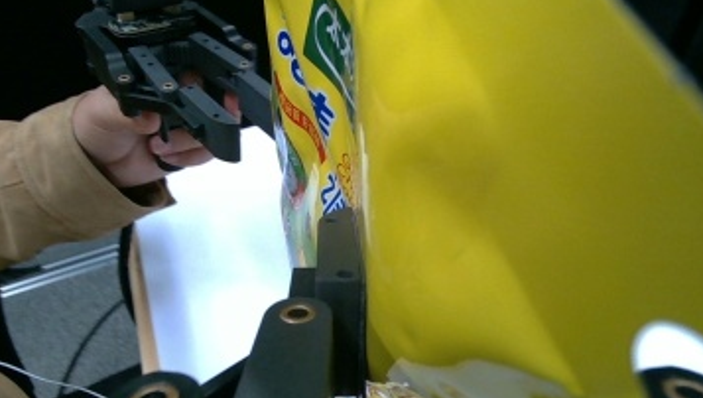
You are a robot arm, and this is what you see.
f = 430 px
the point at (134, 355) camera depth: 107 centimeters.
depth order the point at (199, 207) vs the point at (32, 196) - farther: The point at (199, 207).
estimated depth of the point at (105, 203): 30 centimeters.
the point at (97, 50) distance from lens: 23 centimeters.
